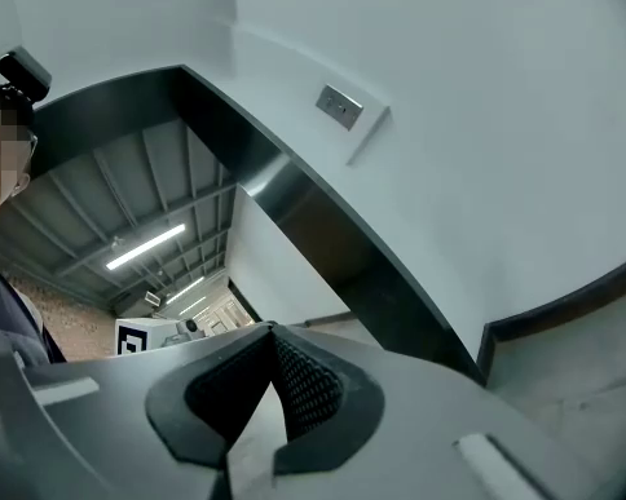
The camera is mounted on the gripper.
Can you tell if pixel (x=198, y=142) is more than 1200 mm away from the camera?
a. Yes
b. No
a
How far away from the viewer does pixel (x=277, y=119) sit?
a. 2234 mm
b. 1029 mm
b
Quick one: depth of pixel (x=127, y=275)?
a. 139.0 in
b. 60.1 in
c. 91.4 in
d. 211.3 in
c
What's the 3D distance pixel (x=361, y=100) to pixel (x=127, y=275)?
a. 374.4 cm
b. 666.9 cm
a
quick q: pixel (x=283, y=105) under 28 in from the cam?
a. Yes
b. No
b
